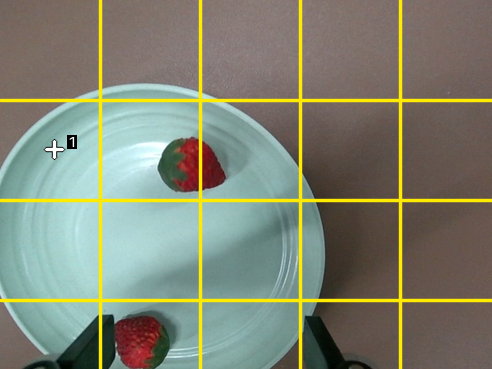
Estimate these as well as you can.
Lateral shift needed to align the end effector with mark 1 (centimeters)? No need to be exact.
9 cm left
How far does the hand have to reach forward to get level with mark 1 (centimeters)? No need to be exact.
3 cm
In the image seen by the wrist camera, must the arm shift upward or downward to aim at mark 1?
up
